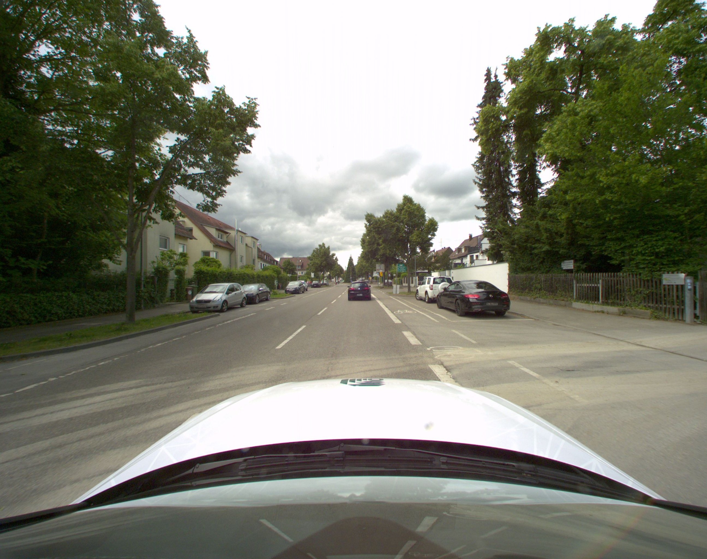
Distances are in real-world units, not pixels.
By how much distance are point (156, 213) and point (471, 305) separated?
12.2 metres

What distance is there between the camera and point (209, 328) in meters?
9.03

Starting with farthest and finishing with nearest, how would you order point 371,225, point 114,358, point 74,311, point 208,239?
point 208,239 → point 371,225 → point 74,311 → point 114,358

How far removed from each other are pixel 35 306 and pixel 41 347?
5.39 metres

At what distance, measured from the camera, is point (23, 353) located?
577 cm

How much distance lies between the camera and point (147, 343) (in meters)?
6.94

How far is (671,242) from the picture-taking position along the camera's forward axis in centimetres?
848

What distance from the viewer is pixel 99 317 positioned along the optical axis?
1165cm

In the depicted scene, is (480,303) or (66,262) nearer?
(480,303)

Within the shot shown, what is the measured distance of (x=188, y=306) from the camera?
54.2 feet

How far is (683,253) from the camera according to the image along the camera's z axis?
838 centimetres

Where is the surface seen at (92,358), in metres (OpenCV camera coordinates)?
(-5.64, 1.68, 5.60)

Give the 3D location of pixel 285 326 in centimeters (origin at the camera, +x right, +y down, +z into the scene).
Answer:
(-247, 164, 895)

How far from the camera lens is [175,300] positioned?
17.6m

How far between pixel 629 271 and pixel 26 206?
788 inches

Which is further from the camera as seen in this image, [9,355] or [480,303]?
[480,303]

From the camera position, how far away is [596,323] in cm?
788

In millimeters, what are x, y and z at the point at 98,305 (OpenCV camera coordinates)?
(-11791, 1251, 11984)

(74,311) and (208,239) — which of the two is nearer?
(74,311)

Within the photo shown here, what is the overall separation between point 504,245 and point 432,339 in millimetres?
11756

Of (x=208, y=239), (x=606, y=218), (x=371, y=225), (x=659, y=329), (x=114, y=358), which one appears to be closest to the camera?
(x=114, y=358)

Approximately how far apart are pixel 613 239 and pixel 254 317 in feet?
46.1

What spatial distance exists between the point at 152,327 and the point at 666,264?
16.1 m
